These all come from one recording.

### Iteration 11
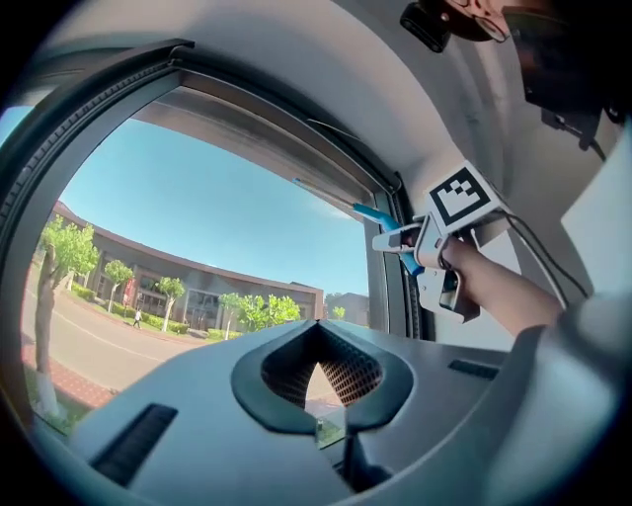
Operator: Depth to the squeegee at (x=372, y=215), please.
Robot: 26.4 centimetres.

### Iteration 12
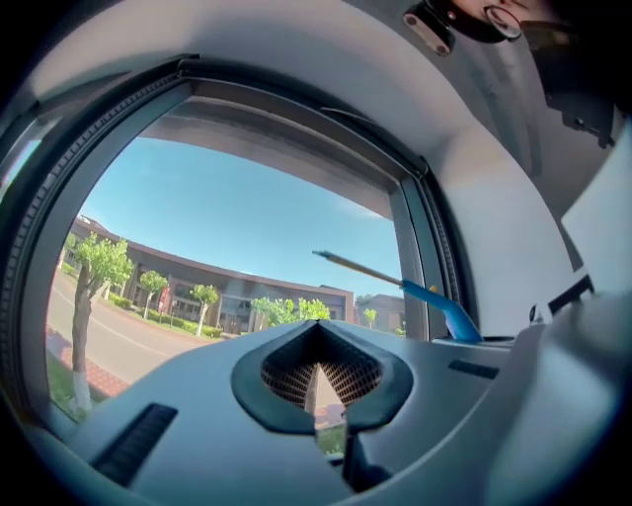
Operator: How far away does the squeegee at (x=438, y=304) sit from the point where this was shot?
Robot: 14.1 centimetres.
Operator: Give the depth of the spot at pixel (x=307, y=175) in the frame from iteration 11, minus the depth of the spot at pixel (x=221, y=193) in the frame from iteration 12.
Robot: 15.8 centimetres.
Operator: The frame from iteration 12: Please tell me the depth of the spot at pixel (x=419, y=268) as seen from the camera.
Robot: 37.8 centimetres.
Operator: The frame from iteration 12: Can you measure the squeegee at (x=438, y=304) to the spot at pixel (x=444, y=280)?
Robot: 24.0 centimetres.
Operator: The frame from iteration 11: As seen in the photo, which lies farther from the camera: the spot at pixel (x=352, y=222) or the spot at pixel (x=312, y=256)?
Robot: The spot at pixel (x=352, y=222).
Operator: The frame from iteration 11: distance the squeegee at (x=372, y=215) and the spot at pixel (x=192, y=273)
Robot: 41.5 centimetres.
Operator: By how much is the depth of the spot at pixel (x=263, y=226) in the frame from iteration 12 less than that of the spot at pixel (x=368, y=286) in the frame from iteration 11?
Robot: 16.3 centimetres.
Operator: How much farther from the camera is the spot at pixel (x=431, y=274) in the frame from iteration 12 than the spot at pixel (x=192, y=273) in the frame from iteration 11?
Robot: 5.0 centimetres.
